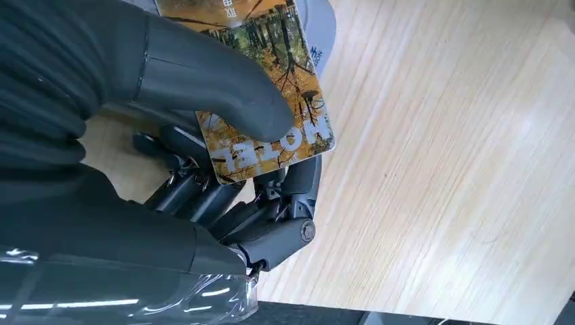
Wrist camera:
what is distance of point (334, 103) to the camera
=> It's about 0.286 m away.
